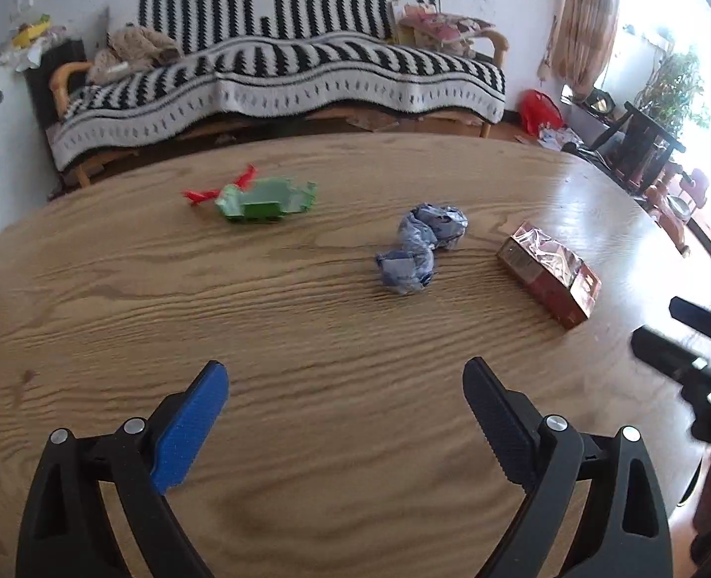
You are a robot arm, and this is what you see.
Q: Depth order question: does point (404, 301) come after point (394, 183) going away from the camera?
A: no
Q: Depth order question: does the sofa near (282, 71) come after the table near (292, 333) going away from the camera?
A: yes
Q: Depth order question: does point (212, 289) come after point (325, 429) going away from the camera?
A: yes
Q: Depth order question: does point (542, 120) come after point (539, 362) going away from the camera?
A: yes
